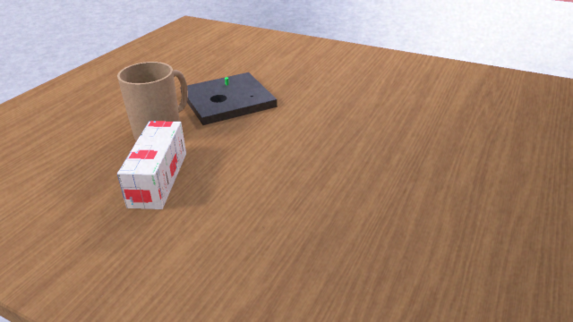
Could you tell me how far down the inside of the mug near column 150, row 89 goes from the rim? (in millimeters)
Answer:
98 mm.
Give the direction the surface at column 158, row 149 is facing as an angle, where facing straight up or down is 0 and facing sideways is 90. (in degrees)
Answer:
0 degrees.
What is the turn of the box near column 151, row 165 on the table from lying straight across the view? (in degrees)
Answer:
86 degrees.
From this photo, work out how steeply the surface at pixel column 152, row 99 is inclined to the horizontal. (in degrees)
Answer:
89 degrees.
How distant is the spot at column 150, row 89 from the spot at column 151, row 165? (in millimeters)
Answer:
136 mm.
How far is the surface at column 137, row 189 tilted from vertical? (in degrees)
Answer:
0 degrees.
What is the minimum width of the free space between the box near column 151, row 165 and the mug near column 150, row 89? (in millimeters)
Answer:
19 mm.
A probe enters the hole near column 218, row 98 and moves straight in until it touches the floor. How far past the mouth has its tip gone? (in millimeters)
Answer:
14 mm.
